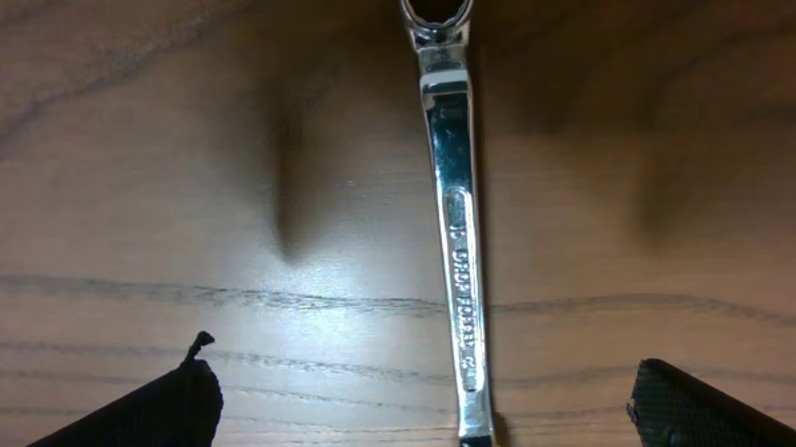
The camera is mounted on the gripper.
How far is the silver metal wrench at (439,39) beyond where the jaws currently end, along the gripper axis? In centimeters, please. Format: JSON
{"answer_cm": 2.8}
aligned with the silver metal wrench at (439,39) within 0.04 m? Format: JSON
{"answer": false}
